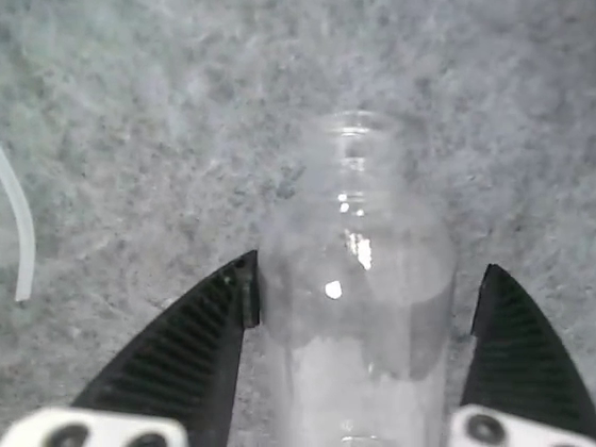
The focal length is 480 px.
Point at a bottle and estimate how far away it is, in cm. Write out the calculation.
Position in the image: (357, 255)
Edges: (260, 278), (452, 278)
Span in the image = 452 − 260 = 192 px
Actual span ≈ 5.1 cm
Depth = focal length × actual span ÷ span in the image = 480 × 5.1 ÷ 192 = 12.8 cm
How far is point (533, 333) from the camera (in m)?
0.098
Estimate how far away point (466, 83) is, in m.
0.112
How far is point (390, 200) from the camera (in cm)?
11.9
